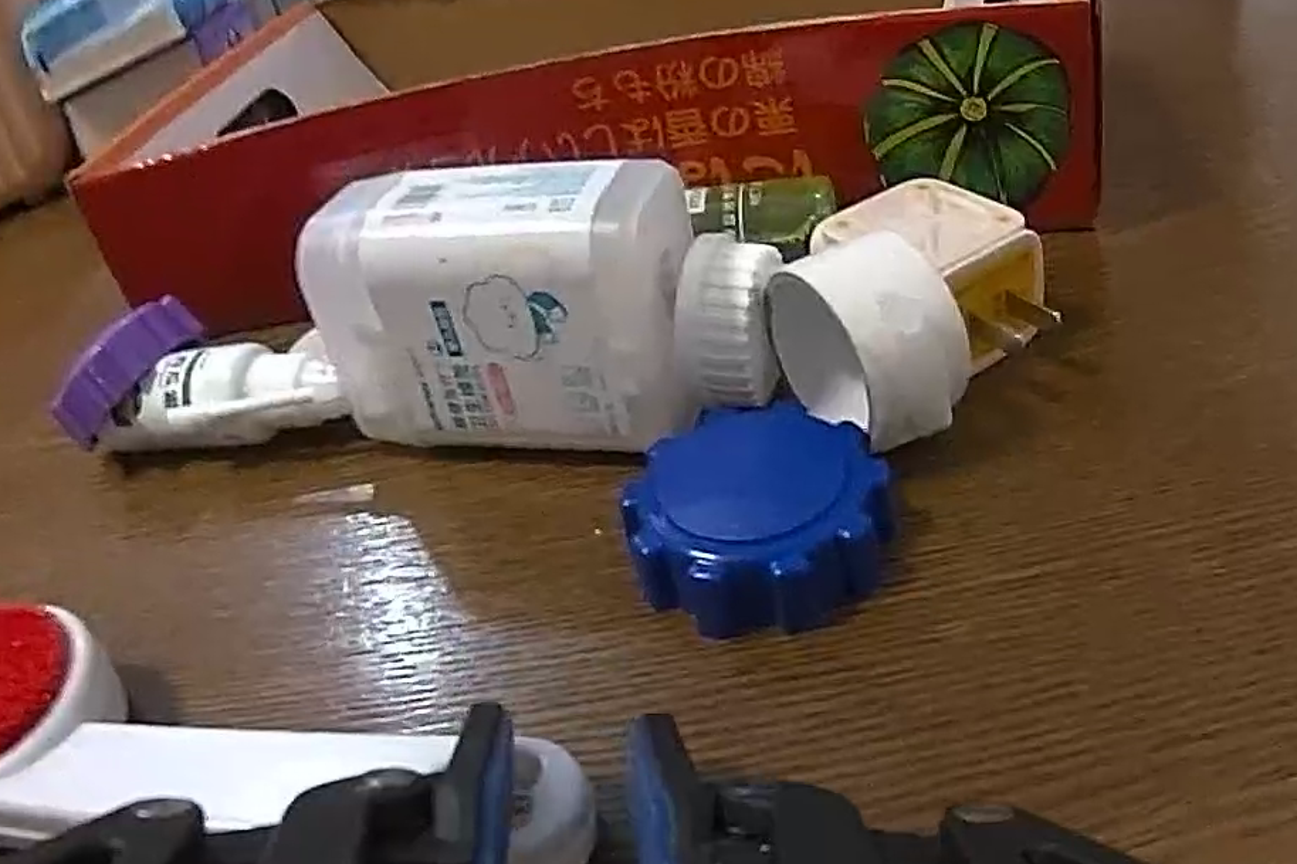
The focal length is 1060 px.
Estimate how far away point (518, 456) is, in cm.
25.9
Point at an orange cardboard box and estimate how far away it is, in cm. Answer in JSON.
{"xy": [901, 31], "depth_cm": 25.0}
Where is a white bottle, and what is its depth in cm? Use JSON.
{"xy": [514, 301], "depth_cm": 22.1}
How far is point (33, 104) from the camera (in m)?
0.569
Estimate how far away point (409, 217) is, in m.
0.226
